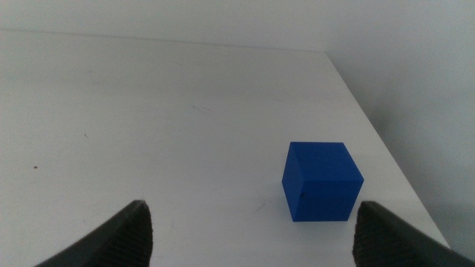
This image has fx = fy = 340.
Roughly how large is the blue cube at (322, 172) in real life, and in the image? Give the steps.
True size ≈ 7.1 cm
Edges: (322, 142), (322, 221)
Size in the image = 221 - 142 = 79 px
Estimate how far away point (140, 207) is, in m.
0.107
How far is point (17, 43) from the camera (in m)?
0.540
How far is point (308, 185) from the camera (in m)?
0.272
